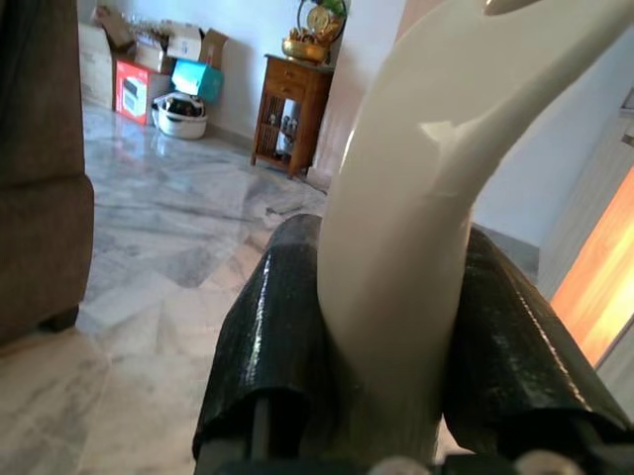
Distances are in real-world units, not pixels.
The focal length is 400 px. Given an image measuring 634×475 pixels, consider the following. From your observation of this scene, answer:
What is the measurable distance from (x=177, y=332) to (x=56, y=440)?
15.50 inches

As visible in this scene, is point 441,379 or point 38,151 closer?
point 441,379

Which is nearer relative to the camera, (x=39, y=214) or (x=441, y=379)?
(x=441, y=379)

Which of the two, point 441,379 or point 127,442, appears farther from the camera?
point 127,442

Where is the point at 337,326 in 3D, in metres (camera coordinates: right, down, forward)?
(0.003, 0.014, 0.060)

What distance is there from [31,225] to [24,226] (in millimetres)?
12

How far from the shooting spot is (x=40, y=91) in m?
0.80

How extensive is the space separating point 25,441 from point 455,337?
3.452 feet

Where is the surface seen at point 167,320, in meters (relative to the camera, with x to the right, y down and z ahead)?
(-0.446, 0.267, 1.216)

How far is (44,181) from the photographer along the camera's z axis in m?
0.84

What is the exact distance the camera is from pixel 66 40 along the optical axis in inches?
31.75

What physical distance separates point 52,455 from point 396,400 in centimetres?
101.1

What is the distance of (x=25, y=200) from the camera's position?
2.658ft

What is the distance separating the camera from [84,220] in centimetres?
92.0

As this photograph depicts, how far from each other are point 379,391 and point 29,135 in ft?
3.14

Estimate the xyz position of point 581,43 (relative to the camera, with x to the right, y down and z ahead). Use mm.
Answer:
(42, -30, 64)

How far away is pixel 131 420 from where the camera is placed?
0.90 meters

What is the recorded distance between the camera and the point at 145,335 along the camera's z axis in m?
1.14

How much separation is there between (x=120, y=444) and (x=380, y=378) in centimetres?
98.8

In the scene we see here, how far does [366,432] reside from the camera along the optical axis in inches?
2.55

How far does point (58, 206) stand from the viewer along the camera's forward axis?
860 mm
